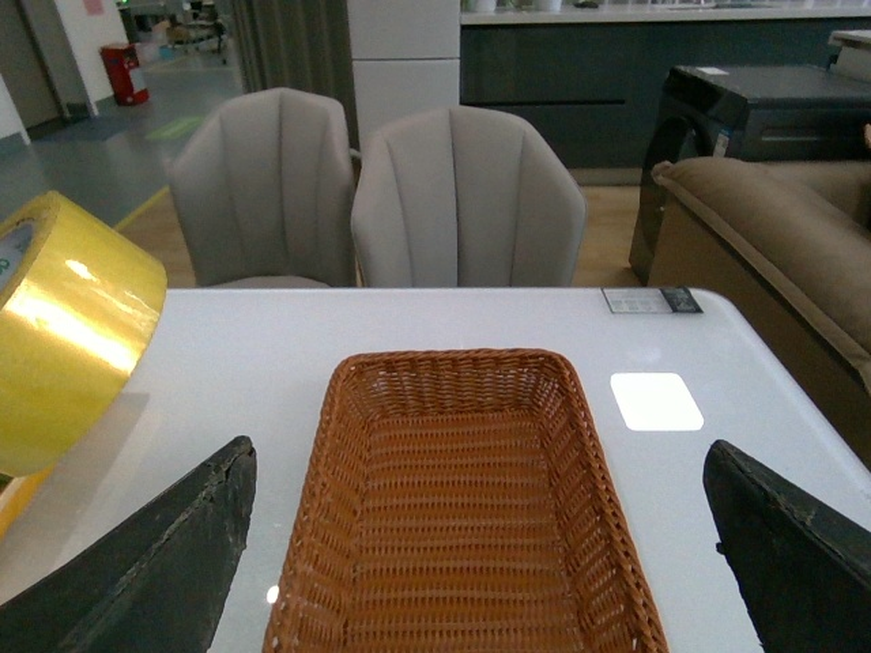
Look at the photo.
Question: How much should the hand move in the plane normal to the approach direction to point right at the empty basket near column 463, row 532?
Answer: right 0.015 meters; down 0.307 meters

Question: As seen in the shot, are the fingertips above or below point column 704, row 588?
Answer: above

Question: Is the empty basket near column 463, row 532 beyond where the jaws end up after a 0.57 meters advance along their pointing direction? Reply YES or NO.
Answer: NO

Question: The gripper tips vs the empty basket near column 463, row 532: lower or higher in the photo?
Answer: higher

